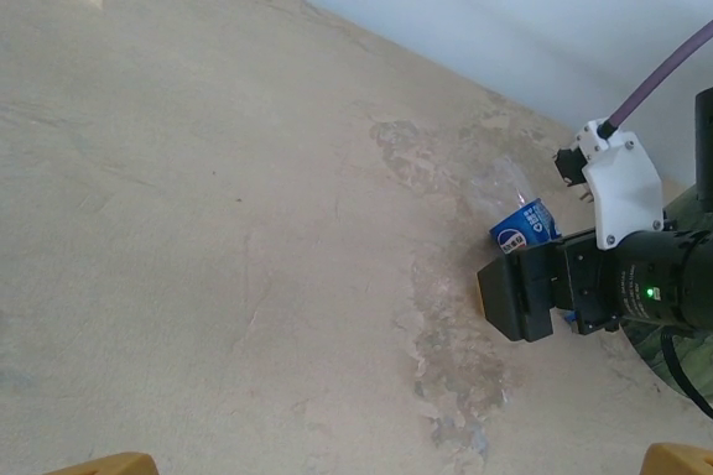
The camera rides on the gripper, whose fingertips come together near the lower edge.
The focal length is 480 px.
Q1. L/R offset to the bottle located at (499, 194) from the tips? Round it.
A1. 4 inches to the right

